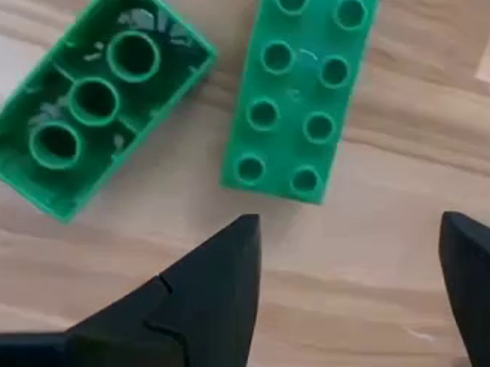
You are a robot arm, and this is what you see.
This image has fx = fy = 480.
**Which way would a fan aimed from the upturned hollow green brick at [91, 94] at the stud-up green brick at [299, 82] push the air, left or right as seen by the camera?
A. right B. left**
A.

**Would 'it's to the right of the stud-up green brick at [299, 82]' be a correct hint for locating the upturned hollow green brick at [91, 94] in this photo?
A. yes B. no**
B.

